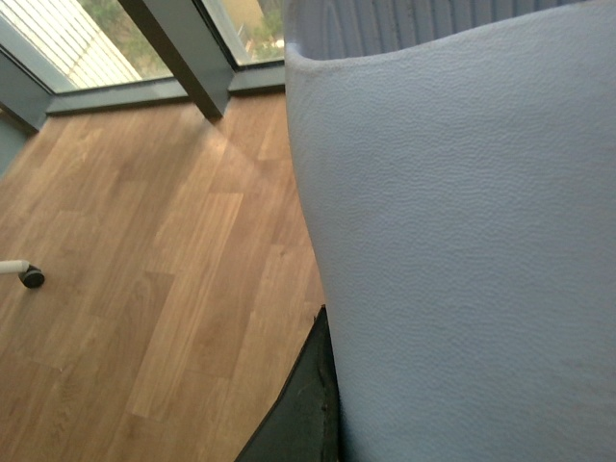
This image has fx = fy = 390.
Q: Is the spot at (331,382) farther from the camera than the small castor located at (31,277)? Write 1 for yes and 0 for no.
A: 0
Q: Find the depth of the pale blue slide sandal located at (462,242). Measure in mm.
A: 60 mm or so.
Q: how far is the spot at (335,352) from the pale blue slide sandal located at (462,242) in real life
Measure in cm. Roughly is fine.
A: approx 3 cm
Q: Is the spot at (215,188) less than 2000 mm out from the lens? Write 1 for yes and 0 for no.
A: 1
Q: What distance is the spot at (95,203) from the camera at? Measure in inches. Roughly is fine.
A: Estimated at 45 in.
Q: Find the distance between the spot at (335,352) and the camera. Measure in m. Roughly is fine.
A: Roughly 0.08 m from the viewpoint.
